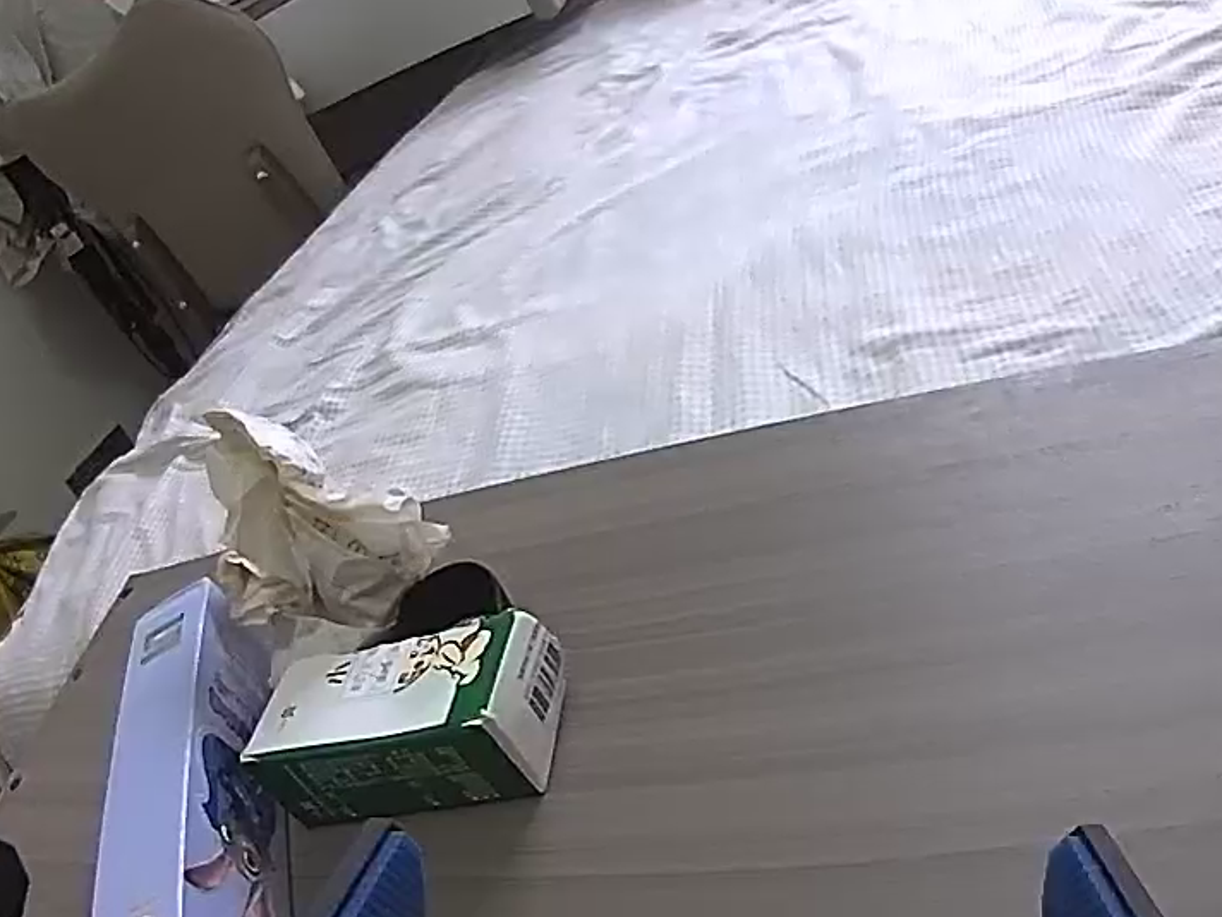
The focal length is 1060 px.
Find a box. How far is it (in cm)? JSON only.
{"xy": [435, 722], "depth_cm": 23.3}
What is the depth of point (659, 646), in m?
0.27
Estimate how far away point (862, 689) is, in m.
0.23
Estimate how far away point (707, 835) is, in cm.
22.0
